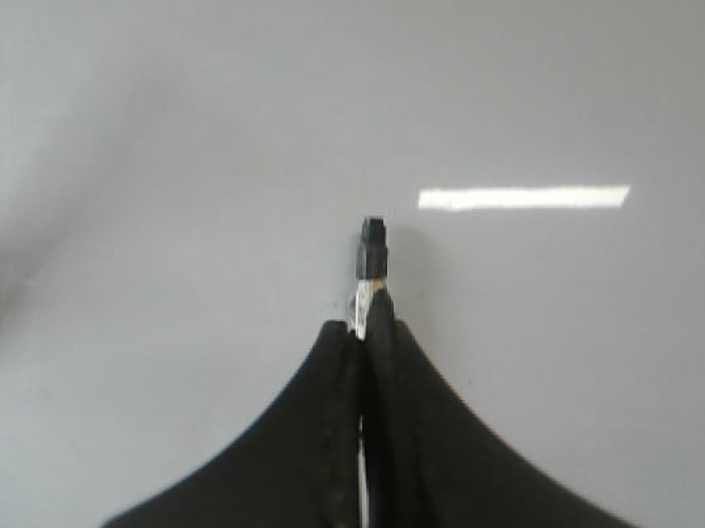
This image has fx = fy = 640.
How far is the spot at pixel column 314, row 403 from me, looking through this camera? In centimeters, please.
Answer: 9 centimeters
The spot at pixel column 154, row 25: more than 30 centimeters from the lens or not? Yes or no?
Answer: yes
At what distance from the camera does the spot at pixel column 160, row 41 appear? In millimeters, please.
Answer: 436 millimeters
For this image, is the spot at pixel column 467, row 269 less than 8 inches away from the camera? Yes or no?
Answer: no
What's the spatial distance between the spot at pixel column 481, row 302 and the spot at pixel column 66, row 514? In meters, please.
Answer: 0.31 meters
